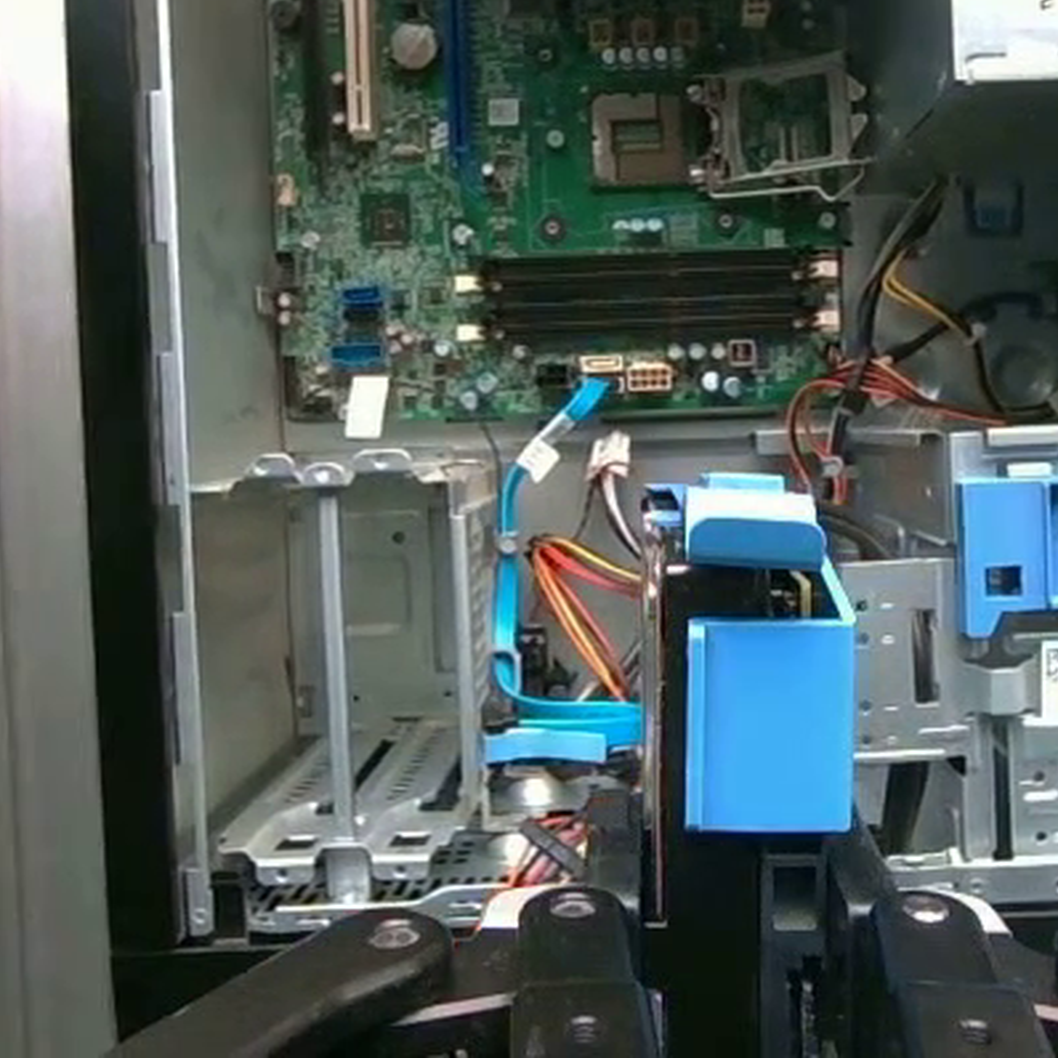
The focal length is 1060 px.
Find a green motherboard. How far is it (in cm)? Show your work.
Pixel: (564, 126)
Endpoints: (274, 139), (853, 135)
Apparent span = √((853 − 274)² + (139 − 135)²) = 579 px
Physical span ≈ 24.6 cm
Depth = focal length × physical span ÷ apparent span = 1060 × 24.6 ÷ 579 = 45.0 cm
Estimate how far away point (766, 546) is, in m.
0.13
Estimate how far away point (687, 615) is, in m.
0.13
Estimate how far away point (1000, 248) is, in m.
0.47
